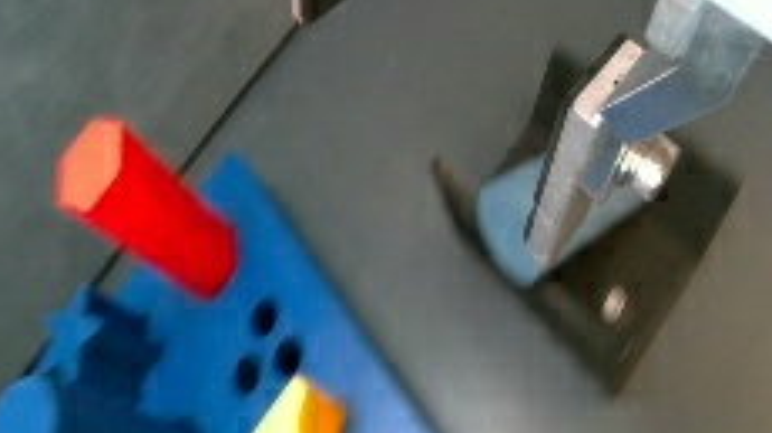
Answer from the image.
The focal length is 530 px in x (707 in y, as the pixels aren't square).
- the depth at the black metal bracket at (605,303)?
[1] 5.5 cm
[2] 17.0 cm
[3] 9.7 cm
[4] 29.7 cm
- [4]
